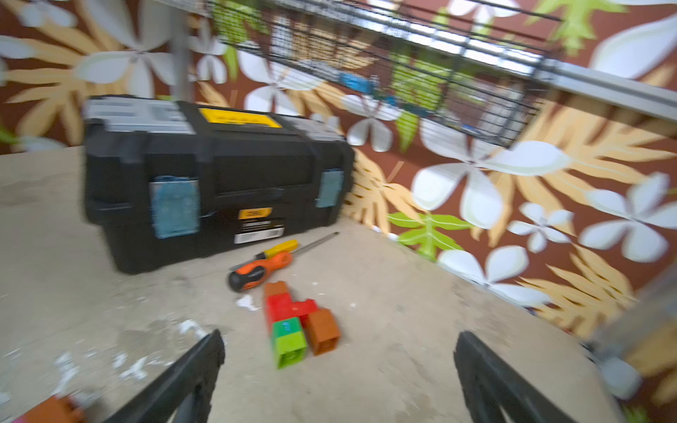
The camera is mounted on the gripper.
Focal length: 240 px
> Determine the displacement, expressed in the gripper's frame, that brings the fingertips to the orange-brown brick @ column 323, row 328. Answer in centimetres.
left by 1.9 cm, down by 17.3 cm and forward by 14.7 cm
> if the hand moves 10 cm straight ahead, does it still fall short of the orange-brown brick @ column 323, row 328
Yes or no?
yes
